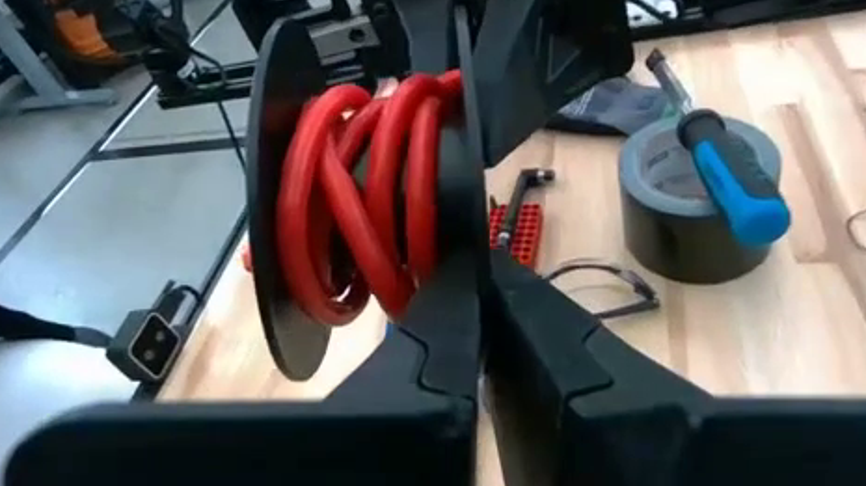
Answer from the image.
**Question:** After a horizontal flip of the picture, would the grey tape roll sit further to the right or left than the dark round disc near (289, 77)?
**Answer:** left

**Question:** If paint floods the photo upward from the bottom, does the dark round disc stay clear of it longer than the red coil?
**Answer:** yes

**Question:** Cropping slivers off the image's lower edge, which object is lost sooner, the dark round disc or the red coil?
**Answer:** the red coil

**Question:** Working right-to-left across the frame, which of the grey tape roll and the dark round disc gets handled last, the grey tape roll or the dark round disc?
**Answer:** the dark round disc

